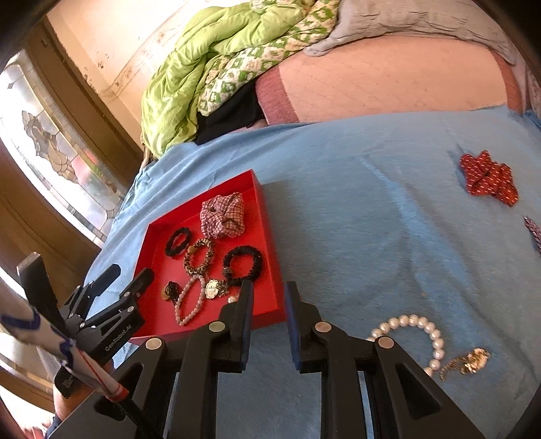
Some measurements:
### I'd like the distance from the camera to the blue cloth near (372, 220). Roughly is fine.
About 21 centimetres

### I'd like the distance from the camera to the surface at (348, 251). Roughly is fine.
About 21 centimetres

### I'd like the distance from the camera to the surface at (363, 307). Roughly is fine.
About 16 centimetres

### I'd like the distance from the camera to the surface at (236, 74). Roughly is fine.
About 42 centimetres

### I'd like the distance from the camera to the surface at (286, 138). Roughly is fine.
About 43 centimetres

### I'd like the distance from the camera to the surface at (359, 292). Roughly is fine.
About 17 centimetres

